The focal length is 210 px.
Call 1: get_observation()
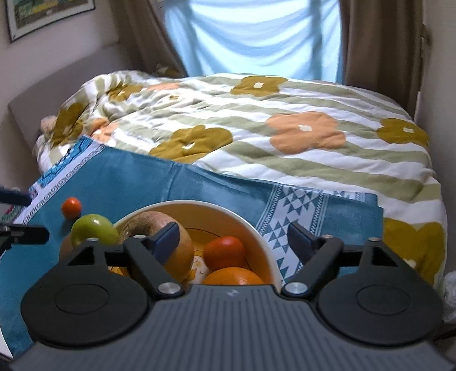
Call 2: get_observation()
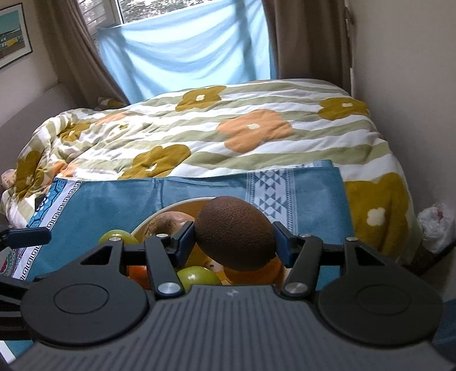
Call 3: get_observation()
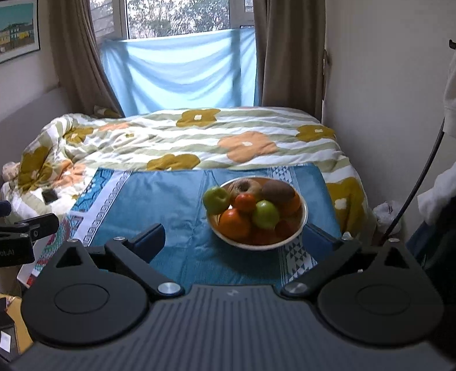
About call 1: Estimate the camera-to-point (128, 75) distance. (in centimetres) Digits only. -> 134.0
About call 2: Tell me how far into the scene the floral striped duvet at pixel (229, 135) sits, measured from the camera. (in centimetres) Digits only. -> 79.8
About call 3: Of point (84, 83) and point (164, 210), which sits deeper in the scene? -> point (84, 83)
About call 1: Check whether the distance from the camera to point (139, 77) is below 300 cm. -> Yes.
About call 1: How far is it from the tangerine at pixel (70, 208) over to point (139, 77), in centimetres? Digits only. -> 148.0
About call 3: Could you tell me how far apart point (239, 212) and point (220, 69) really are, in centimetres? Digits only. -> 153.6
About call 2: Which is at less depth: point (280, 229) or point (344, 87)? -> point (280, 229)
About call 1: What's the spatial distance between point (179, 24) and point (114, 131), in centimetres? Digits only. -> 108.5
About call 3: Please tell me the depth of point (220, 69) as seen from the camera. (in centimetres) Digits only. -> 156.1
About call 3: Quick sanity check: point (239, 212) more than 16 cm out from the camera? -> Yes.
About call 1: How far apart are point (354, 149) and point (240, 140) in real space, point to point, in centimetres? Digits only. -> 37.6
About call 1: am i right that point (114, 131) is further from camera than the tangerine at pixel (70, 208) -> Yes.
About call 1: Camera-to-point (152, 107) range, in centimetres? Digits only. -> 104.9
